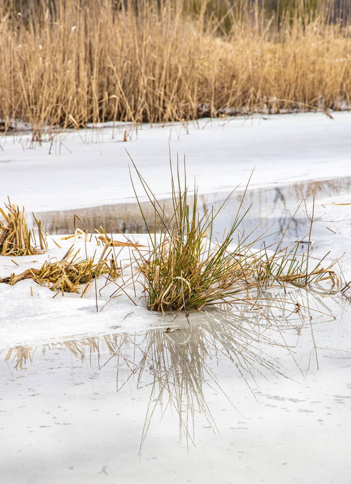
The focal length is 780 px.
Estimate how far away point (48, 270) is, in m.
3.532
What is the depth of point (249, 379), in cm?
277.0
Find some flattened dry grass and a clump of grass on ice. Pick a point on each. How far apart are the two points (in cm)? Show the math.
Flattened dry grass: at (74, 272), depth ~ 358.0 cm
Clump of grass on ice: at (210, 260), depth ~ 350.1 cm
Difference across the image ~ 62.5 cm
Depth difference = 358.0 - 350.1 = 7.9 cm
Total distance = sqrt(difference across the image**2 + depth difference**2) = sqrt(62.5**2 + 7.9**2) = 63.0 cm
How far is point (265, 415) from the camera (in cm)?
257.0
